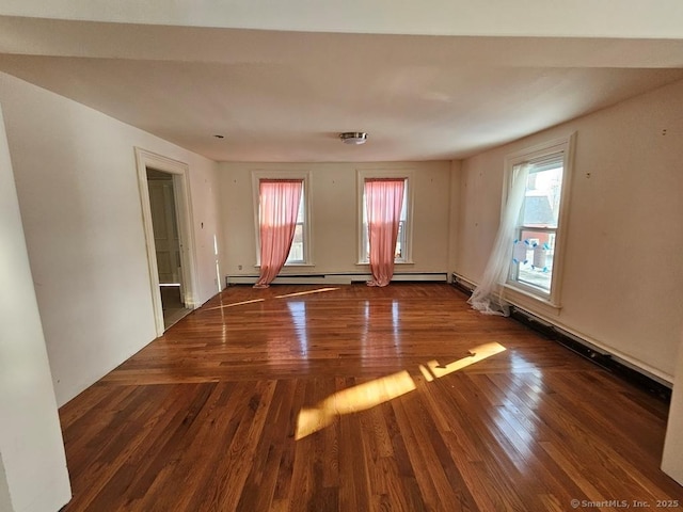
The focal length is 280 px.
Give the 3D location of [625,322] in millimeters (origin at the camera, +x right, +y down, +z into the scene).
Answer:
(2347, 550, 2328)

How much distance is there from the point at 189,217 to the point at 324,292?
2.44 metres

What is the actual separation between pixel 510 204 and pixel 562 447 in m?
2.84

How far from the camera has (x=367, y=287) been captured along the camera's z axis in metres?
5.36

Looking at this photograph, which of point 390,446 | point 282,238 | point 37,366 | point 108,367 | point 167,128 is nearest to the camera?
point 37,366

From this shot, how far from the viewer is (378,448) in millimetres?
1673

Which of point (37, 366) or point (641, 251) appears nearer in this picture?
point (37, 366)

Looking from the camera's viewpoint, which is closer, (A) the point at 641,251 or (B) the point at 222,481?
(B) the point at 222,481

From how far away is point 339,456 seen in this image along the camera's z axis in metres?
1.62

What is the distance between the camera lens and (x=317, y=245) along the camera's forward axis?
217 inches

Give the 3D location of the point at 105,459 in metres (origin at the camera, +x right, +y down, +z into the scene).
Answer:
(-1.37, 1.18, 1.64)

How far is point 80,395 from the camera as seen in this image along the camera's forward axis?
2.22m

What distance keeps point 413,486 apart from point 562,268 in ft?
8.90

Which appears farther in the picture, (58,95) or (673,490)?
(58,95)

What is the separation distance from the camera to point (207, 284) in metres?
4.66

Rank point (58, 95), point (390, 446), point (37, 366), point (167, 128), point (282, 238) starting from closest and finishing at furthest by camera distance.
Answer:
point (37, 366), point (390, 446), point (58, 95), point (167, 128), point (282, 238)

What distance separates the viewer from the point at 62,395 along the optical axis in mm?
2094

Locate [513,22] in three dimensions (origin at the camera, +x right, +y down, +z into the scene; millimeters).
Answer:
(658, -890, 1077)

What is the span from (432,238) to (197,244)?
418 cm

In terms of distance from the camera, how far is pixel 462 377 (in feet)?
7.88

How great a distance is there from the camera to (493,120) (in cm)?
278

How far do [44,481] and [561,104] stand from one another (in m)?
4.06

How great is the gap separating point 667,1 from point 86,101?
350 centimetres
